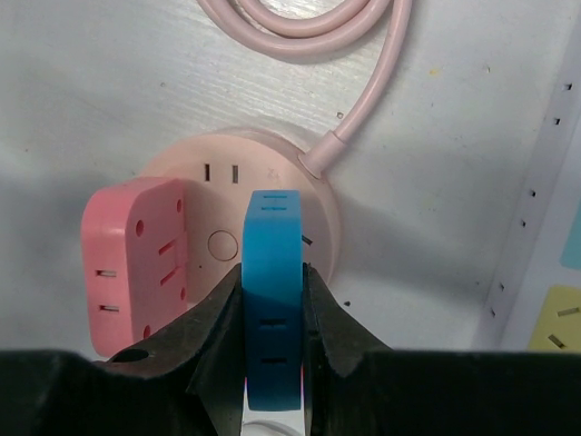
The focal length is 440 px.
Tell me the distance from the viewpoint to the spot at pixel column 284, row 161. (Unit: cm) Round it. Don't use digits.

eighteen centimetres

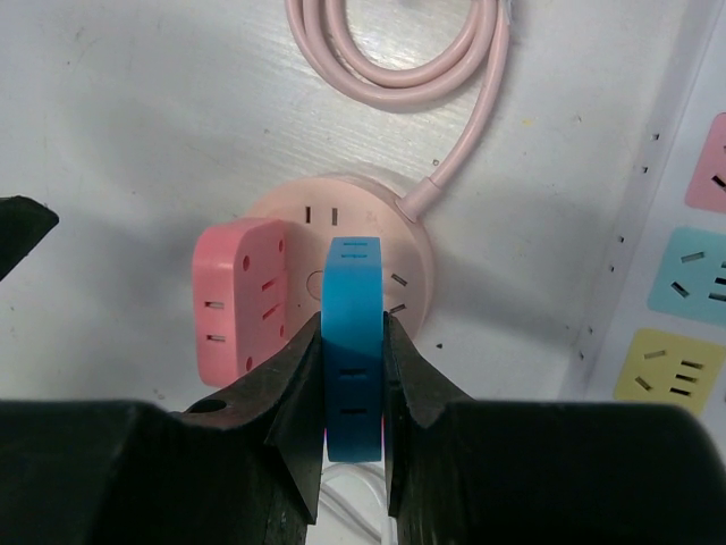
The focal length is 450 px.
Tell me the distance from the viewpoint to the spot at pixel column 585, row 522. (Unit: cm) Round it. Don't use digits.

three centimetres

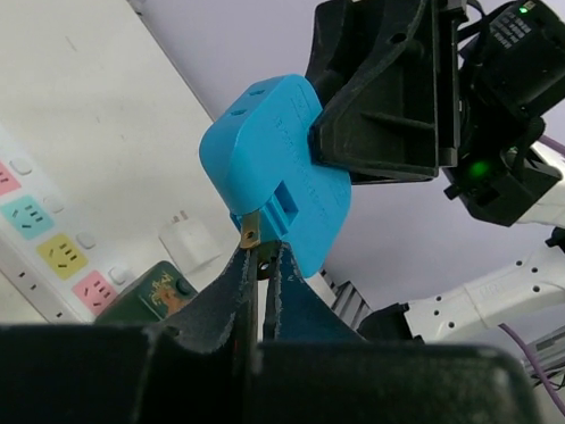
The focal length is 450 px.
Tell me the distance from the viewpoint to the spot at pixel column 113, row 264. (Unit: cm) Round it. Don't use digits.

forty centimetres

